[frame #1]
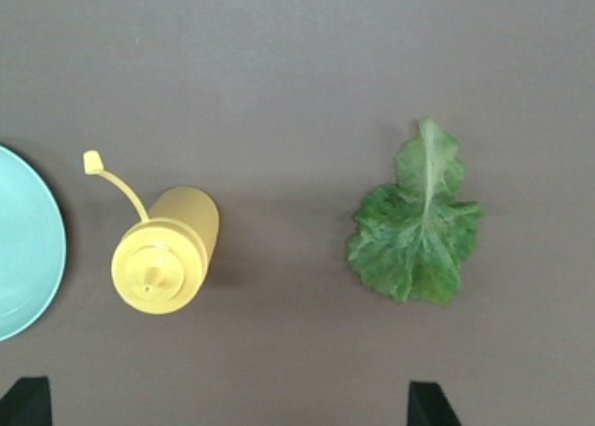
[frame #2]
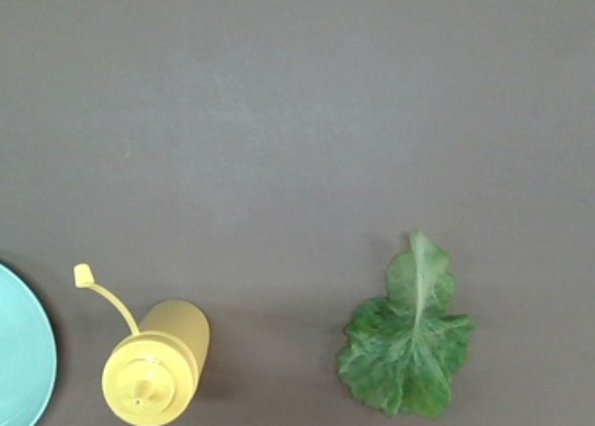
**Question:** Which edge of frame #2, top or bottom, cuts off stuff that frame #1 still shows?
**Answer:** bottom

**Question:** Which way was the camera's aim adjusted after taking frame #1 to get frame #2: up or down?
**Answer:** up

